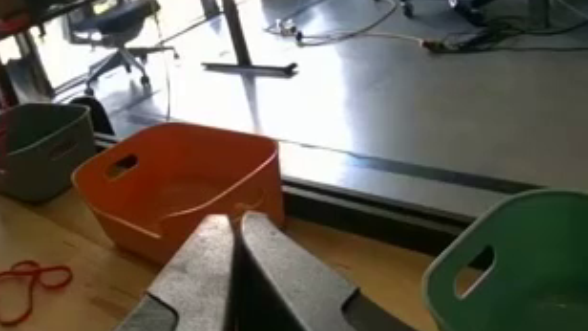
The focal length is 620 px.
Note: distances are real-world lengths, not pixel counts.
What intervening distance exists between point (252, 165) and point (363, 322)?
379 mm

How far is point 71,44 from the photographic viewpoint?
3.560m

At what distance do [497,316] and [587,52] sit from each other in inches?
107.59

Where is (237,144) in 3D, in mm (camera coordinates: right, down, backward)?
(-43, -16, -454)

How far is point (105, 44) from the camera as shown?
133.31 inches

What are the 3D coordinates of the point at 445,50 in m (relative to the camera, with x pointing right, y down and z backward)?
(0.715, -0.559, -3.141)

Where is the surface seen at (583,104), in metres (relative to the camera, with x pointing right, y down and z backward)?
(0.999, -0.220, -2.377)

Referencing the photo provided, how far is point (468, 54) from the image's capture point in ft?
9.955

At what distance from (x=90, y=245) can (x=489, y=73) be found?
8.415 ft

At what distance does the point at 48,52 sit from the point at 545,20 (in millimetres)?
2692

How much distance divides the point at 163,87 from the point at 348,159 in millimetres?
1677

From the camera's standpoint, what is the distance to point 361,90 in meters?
2.948

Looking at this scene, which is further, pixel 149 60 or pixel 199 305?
pixel 149 60

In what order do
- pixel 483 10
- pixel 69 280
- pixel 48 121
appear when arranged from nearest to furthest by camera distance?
pixel 69 280 → pixel 48 121 → pixel 483 10

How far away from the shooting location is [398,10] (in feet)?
12.627

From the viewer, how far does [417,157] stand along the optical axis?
2272 millimetres

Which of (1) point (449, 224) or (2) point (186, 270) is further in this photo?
(1) point (449, 224)

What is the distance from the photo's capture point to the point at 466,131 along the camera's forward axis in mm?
2387

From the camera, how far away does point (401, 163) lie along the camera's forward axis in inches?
89.25

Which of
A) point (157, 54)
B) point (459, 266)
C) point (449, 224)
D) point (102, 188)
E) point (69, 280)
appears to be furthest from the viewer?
point (157, 54)

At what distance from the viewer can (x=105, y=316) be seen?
388 mm

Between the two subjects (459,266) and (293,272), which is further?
(459,266)

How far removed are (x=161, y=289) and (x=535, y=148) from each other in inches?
88.48
